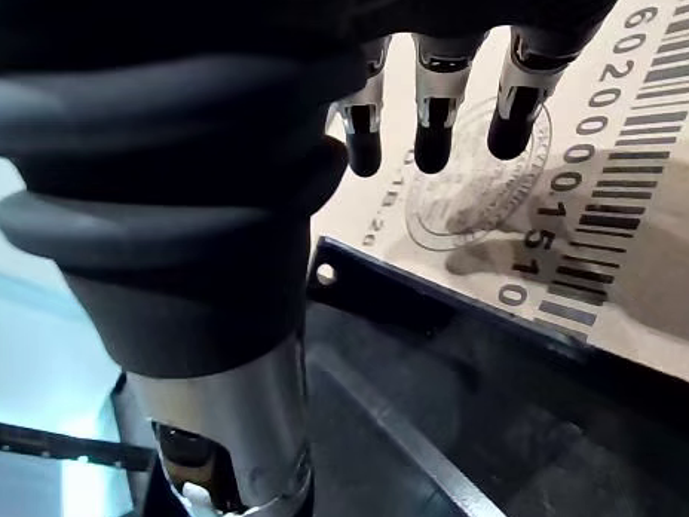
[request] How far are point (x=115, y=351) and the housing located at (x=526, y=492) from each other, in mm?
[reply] 123 mm
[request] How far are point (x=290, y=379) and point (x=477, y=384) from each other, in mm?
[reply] 99 mm
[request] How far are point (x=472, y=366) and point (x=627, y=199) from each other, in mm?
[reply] 74 mm
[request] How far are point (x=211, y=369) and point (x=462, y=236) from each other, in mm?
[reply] 134 mm
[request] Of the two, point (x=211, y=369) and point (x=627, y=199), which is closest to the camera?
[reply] point (x=211, y=369)
